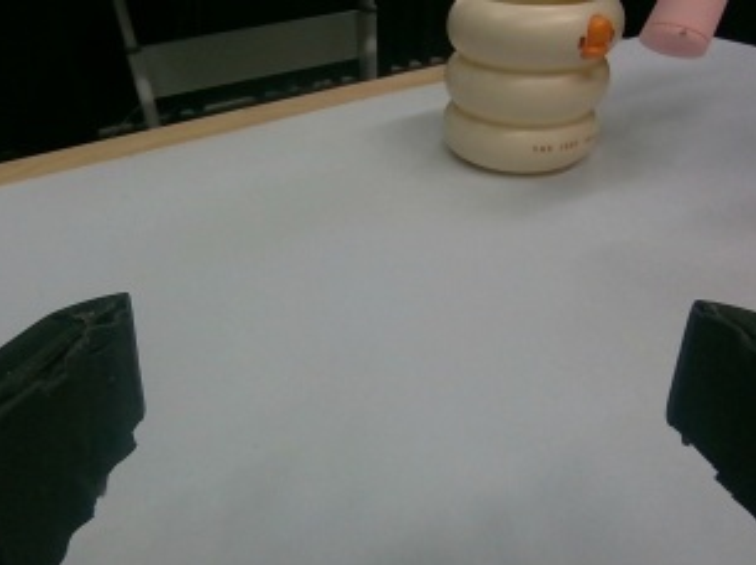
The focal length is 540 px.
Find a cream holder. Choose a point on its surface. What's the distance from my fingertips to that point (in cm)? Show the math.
Where the fingertips would meet: at (400, 333), depth ≈ 11.4 cm
Cream holder: at (526, 68), depth ≈ 30.7 cm
Forward = object depth − fingertip depth = 30.7 − 11.4 = 19.3 cm
Right of the fingertips ≈ 8.9 cm
Down from the fingertips ≈ -13.9 cm
Distance = √(forward² + right² + down²) = √(19.3² + 8.9² + (-13.9)²) = 25.4 cm
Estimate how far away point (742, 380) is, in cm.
7.4
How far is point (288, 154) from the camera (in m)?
0.392
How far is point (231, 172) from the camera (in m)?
0.372
